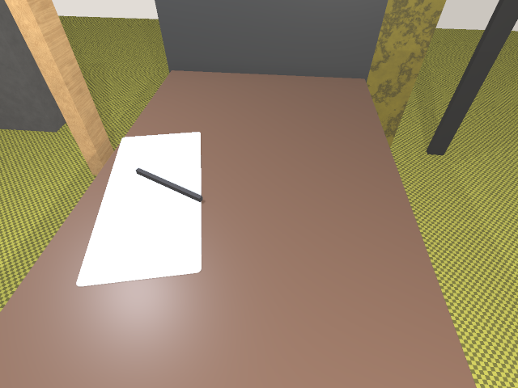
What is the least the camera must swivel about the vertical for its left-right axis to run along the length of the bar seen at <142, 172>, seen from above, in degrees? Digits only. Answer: 30
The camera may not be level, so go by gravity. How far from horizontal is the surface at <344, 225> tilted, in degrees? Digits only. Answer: 0
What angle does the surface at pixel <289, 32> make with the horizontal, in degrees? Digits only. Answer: 90
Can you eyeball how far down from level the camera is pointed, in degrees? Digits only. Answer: 45
